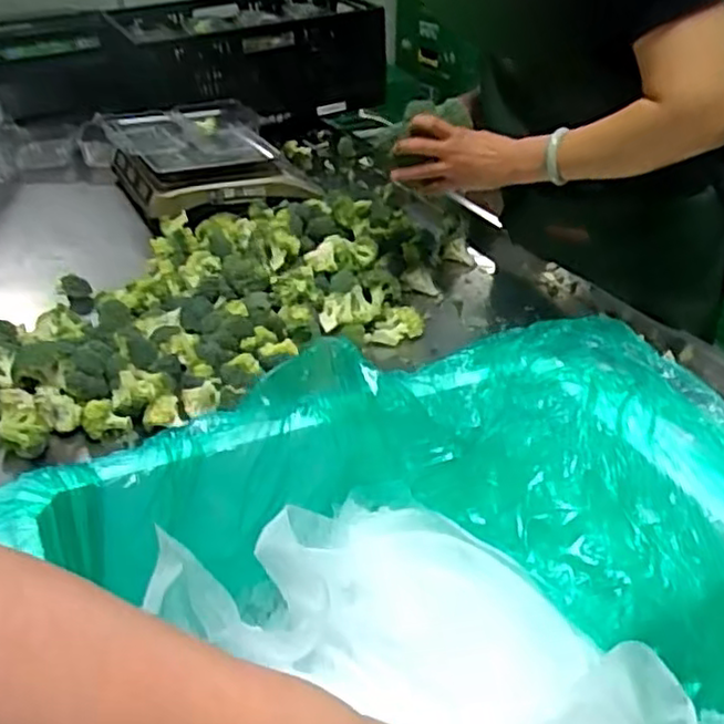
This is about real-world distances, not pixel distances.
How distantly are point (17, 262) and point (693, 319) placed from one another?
40.57 inches

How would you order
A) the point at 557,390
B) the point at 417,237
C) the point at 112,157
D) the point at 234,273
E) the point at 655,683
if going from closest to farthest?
the point at 655,683 → the point at 557,390 → the point at 234,273 → the point at 417,237 → the point at 112,157

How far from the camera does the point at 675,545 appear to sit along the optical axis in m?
0.471

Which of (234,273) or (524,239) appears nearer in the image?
(234,273)

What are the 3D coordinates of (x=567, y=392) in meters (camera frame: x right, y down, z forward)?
(0.147, 0.022, 0.545)

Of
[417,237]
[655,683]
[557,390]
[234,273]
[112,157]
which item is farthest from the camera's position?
[112,157]

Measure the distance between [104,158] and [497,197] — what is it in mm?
754

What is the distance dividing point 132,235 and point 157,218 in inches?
2.90

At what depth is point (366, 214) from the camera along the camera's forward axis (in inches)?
46.88

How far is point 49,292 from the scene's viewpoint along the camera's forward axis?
3.915 feet

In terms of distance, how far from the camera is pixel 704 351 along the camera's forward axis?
105.2 centimetres

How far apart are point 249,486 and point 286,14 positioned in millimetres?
1536

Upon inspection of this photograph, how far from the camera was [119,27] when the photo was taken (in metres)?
1.645

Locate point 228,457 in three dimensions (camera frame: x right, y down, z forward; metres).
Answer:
(-0.083, 0.059, 0.471)

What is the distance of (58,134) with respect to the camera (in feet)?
4.972

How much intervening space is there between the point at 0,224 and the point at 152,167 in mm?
319

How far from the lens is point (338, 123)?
1716 millimetres

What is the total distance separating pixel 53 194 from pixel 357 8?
73.5cm

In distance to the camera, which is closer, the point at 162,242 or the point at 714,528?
the point at 714,528

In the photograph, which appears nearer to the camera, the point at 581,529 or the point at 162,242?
the point at 581,529

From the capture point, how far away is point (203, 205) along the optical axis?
4.141ft

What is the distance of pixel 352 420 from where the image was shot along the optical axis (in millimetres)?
506

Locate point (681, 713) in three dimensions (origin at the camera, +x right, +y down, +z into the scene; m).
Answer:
(0.149, 0.164, 0.354)
